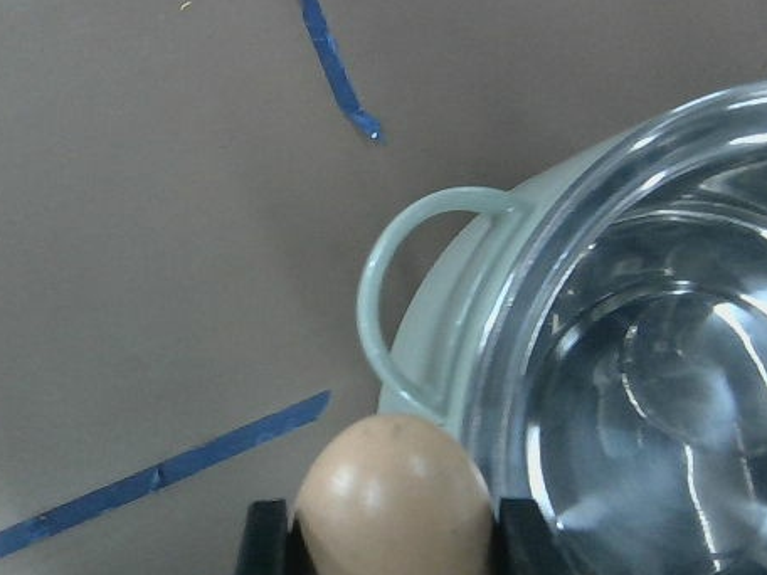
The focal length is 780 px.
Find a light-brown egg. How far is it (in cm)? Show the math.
Location: (396, 520)
Edges: (306, 543), (490, 543)
Apparent span = 490 - 306 = 184 px
Physical span: about 3.6 cm
Distance = focal length * physical span / apparent span = 780 * 3.6 / 184 = 15.3 cm
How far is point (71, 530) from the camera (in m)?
0.321
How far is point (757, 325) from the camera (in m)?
0.322
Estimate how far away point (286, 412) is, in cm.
33.8
